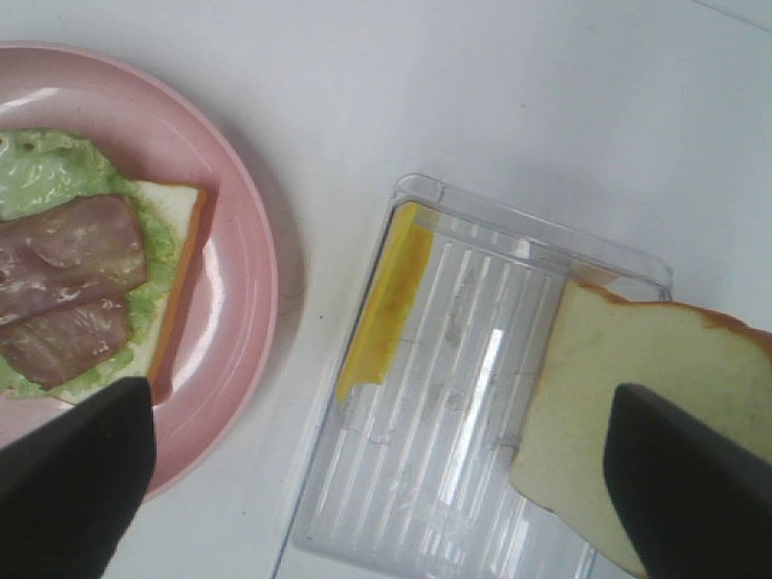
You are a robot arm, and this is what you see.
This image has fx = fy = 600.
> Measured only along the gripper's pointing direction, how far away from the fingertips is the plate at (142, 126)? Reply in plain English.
The forward distance from the fingertips along the gripper's axis to the plate at (142, 126) is 18.8cm.
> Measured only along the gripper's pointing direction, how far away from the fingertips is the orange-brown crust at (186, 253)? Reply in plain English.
The forward distance from the fingertips along the gripper's axis to the orange-brown crust at (186, 253) is 15.8cm.
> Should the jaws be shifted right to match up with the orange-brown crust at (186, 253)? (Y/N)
N
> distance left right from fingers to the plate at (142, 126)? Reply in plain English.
The lateral offset of the plate at (142, 126) from the gripper fingertips is 10.9cm to the left.
